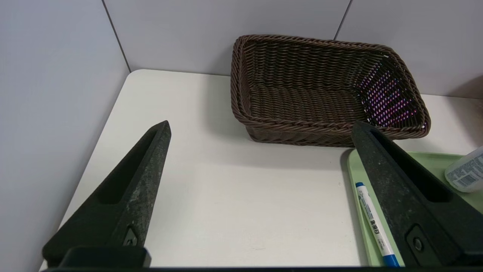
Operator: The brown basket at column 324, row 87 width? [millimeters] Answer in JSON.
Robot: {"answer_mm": 194}
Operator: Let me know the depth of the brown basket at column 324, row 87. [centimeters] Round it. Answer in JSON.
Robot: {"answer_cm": 50}
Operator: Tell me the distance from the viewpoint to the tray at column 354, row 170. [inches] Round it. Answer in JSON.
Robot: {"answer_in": 16}
